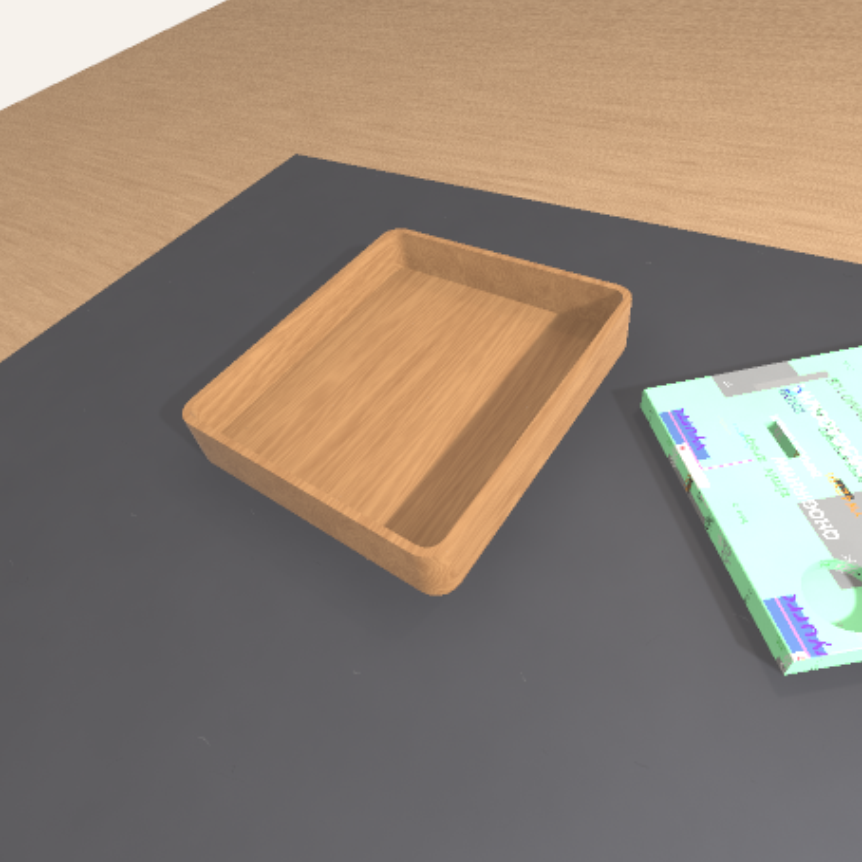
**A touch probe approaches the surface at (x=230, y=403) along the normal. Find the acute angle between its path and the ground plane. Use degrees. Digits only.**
0

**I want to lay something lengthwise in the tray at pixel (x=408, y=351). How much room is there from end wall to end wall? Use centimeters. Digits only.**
19.9

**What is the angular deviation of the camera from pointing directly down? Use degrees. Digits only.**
41

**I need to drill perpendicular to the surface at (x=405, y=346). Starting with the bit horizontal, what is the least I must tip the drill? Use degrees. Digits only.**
90

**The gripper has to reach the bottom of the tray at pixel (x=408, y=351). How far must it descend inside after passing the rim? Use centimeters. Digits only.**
3.1

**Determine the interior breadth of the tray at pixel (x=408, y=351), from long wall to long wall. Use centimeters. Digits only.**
17.3

